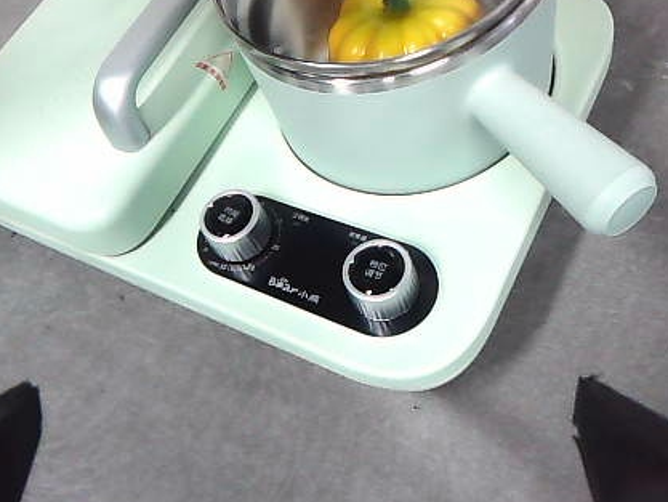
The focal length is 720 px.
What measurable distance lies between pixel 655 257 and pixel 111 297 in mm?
314

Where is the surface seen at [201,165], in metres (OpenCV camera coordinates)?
(-0.077, -0.049, 0.412)

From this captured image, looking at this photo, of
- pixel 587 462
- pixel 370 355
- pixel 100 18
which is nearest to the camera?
pixel 587 462

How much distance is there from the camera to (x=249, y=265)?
367 mm

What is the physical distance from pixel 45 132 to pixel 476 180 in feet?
0.794

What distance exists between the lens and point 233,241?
35.8cm

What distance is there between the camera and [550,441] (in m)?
0.348

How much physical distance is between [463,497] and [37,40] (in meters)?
0.368

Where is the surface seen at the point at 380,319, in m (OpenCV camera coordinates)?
(0.021, 0.032, 0.334)

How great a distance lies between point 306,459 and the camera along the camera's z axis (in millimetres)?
371

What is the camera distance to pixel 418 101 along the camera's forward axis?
308 millimetres

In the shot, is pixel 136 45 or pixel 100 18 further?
pixel 100 18

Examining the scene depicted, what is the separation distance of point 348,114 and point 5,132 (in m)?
0.219

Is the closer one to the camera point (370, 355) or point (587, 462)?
point (587, 462)

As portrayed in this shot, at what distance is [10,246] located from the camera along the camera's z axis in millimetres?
490

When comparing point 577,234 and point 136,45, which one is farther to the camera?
point 577,234

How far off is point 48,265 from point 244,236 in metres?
0.186

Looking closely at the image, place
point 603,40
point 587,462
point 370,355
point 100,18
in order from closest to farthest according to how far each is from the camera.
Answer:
1. point 587,462
2. point 370,355
3. point 603,40
4. point 100,18

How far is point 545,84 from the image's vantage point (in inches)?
13.99

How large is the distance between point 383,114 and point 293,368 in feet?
0.508

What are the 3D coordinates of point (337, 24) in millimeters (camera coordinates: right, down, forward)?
(2, -119, 378)

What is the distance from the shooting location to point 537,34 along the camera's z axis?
31.8 centimetres

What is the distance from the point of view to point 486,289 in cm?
33.5
